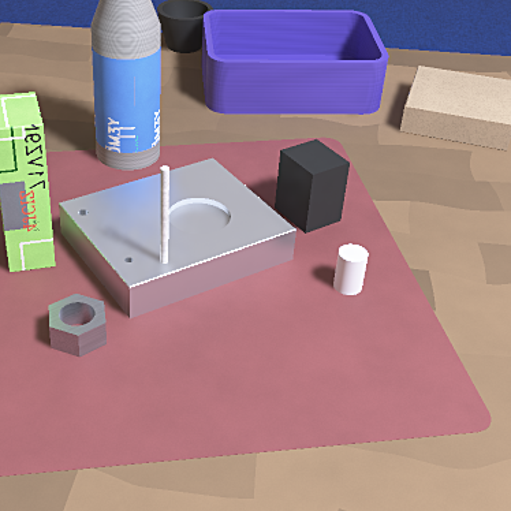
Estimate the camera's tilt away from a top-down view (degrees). 53 degrees.
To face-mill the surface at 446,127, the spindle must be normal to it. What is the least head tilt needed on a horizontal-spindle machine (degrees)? 0 degrees.
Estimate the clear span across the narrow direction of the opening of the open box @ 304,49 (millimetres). 100 mm.
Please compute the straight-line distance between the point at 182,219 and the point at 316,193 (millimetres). 91 mm.
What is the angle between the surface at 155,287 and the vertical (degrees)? 0 degrees.
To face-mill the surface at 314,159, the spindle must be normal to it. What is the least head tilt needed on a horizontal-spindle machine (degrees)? 90 degrees.
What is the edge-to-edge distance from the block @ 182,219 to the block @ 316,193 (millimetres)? 24 mm.
